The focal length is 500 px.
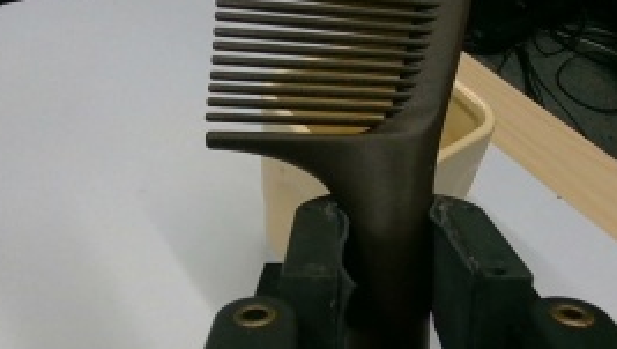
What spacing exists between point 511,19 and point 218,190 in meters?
1.576

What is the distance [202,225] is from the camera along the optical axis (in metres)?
0.300

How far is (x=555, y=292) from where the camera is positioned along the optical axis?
0.276 metres

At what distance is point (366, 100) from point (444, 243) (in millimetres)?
32

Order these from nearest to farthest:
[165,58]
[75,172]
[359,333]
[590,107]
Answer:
[359,333] → [75,172] → [165,58] → [590,107]

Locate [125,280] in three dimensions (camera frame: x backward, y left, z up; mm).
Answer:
(-273, 98, -58)

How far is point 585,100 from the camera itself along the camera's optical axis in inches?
59.62

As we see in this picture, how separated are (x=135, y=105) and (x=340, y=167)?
1.012 ft

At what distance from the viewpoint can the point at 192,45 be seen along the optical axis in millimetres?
427

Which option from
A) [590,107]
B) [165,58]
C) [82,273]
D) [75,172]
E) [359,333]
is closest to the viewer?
[359,333]

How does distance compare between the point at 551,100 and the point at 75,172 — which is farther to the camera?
the point at 551,100

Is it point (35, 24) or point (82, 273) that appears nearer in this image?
point (82, 273)

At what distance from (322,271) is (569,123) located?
61.85 inches

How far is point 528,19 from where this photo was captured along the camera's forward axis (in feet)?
5.370

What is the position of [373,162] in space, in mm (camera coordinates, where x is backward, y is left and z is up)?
(-94, -12, 2)

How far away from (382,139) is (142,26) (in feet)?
1.293

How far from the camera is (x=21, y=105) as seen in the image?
0.364 meters

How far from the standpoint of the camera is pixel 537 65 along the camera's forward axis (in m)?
1.628

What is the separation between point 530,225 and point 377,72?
0.252 meters

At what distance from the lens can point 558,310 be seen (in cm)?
6.7

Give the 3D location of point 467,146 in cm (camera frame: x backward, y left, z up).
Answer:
(-19.9, -6.4, 1.1)

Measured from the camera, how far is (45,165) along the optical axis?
32.7 cm

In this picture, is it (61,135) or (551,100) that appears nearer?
(61,135)
